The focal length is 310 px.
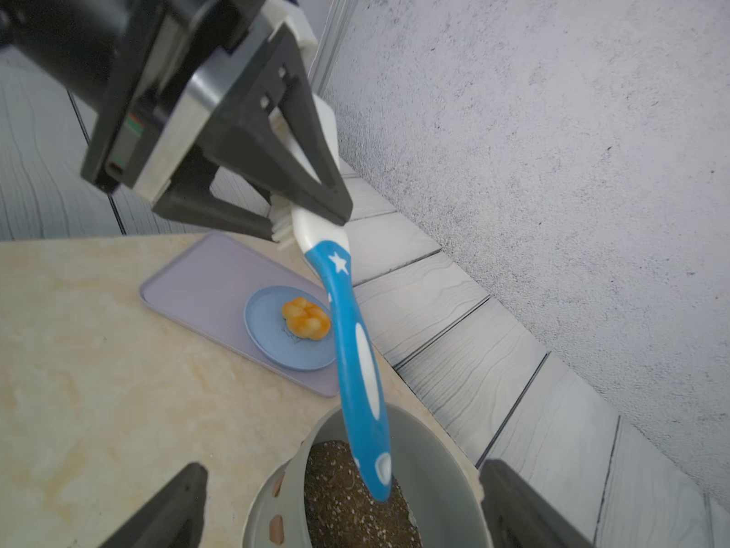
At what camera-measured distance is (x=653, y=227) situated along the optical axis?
0.486m

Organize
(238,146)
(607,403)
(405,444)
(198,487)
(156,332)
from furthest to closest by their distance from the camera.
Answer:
(607,403) → (156,332) → (405,444) → (238,146) → (198,487)

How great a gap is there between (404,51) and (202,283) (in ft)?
1.871

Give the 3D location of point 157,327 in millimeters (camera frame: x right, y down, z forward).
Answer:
(-316, 76, 440)

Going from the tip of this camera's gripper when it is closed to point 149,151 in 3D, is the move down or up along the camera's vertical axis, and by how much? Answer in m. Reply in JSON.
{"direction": "up", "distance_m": 0.095}

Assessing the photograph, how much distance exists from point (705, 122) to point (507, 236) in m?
0.264

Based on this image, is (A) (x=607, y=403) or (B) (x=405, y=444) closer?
(B) (x=405, y=444)

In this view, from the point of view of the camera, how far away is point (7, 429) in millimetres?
283

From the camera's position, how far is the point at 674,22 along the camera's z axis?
436 millimetres

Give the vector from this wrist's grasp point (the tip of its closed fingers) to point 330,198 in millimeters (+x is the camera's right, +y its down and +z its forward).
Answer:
(-10, -88, 52)

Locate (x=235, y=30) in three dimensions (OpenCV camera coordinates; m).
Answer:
(-0.041, -0.071, 0.098)

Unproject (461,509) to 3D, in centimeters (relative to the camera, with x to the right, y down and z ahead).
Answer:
(9.8, 22.3, 30.9)

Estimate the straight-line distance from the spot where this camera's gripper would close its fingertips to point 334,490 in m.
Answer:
0.276

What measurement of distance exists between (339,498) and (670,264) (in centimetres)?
55.7

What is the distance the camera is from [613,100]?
1.575 feet

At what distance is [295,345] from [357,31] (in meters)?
0.620

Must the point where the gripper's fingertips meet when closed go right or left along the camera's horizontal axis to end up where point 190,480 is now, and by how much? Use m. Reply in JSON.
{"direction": "left", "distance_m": 0.040}

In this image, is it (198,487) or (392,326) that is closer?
(198,487)

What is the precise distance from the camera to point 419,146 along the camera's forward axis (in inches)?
25.88

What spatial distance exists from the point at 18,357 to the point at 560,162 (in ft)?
2.611

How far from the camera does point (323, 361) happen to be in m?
0.545

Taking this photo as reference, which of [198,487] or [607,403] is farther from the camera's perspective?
[607,403]

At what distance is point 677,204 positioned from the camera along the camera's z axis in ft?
1.532

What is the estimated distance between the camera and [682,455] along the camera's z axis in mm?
543

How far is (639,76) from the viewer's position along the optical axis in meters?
0.461

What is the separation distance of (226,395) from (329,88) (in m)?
0.659

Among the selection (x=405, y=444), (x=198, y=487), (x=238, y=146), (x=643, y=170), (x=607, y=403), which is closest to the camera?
(x=198, y=487)
